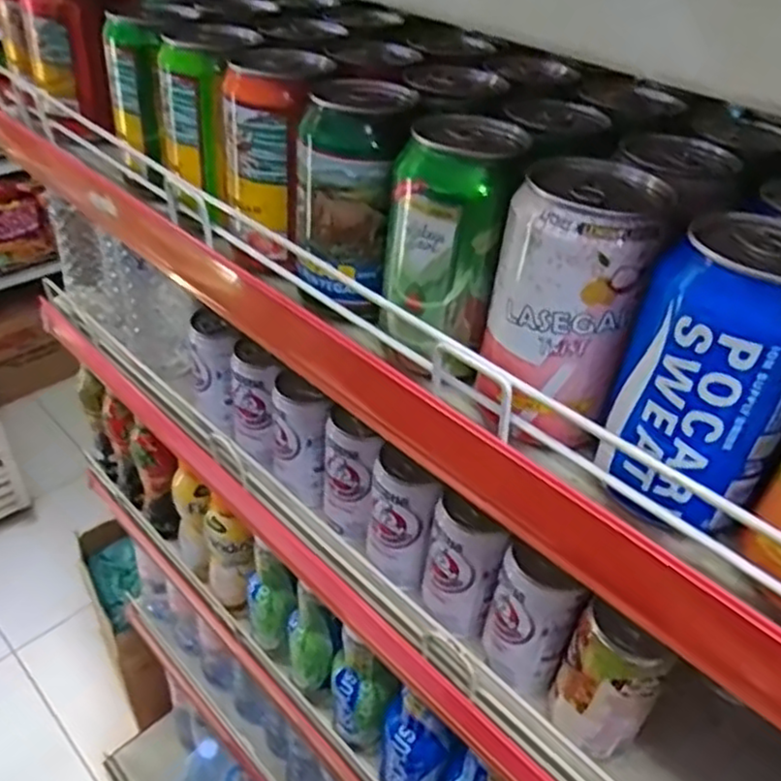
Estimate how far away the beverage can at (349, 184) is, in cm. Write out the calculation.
Opposite edges: (370, 79), (327, 296)
True span ≈ 11.8 cm
Apparent span = sqrt((370 - 327)^2 + (296 - 79)^2) = 221 px
Focal length ≈ 710 px
Depth = focal length * true span / apparent span = 710 * 11.8 / 221 = 37.9 cm
